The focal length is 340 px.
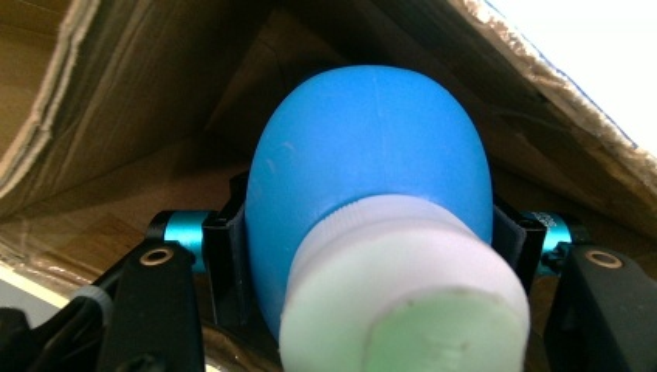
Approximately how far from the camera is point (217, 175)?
194 millimetres

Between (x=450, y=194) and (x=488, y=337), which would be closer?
(x=488, y=337)

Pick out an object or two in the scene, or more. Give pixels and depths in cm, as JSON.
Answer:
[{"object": "blue bottle", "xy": [372, 169], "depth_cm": 7.7}]

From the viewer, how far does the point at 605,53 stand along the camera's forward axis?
0.713 feet

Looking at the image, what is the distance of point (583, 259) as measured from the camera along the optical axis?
7.4cm

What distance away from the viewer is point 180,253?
0.254 feet

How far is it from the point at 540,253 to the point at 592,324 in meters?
0.027

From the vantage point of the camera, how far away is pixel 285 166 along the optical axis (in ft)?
0.274

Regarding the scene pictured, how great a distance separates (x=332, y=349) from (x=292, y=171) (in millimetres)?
41

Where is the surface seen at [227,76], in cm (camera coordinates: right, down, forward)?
(-6.1, -6.6, 20.2)

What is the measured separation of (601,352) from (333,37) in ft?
0.644

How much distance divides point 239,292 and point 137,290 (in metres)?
0.028

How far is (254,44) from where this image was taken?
0.209 metres

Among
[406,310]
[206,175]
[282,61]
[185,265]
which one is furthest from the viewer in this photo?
[282,61]

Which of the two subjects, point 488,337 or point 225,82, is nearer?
point 488,337

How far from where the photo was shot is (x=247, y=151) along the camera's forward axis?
0.230 metres

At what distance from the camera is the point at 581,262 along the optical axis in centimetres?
7.3

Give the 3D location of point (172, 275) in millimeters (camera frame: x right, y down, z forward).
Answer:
(-33, 19, 71)
